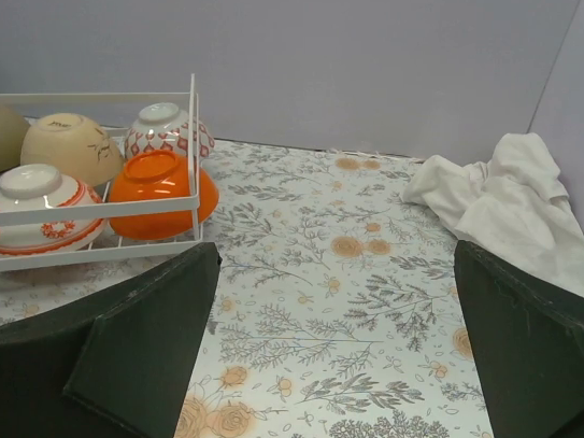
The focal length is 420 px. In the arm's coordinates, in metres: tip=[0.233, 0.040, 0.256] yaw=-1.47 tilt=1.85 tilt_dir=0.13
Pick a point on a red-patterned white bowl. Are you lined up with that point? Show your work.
Red-patterned white bowl: pixel (33, 186)
Spot straight below the gripper: below the image
Offset right in the image: about -0.273 m
Offset up in the image: about 0.212 m
Image right, in the arm's axes = (cos(yaw), sin(yaw)) = (cos(-1.47), sin(-1.47)) = (0.101, -0.995)
Image up, in the arm's axes = (-sin(yaw), cos(yaw)) = (0.995, 0.101)
Move = offset right * image right + offset up * image up = -0.273 * (0.101, -0.995) + 0.212 * (0.995, 0.101) = (0.183, 0.293) m
Goal = tip + move = (0.233, 0.040) + (0.183, 0.293) = (0.416, 0.333) m
Length of the move = sqrt(0.183^2 + 0.293^2) = 0.345 m
Lined up (within 0.02 m)? 0.345 >= 0.02, so no
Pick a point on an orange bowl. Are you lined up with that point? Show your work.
Orange bowl: pixel (156, 175)
Spot straight below the gripper: below the image
Offset right in the image: about -0.171 m
Offset up in the image: about 0.245 m
Image right, in the arm's axes = (cos(yaw), sin(yaw)) = (cos(-1.47), sin(-1.47)) = (0.101, -0.995)
Image up, in the arm's axes = (-sin(yaw), cos(yaw)) = (0.995, 0.101)
Move = offset right * image right + offset up * image up = -0.171 * (0.101, -0.995) + 0.245 * (0.995, 0.101) = (0.227, 0.195) m
Goal = tip + move = (0.233, 0.040) + (0.227, 0.195) = (0.460, 0.235) m
Length of the move = sqrt(0.227^2 + 0.195^2) = 0.299 m
Lined up (within 0.02 m)? 0.299 >= 0.02, so no
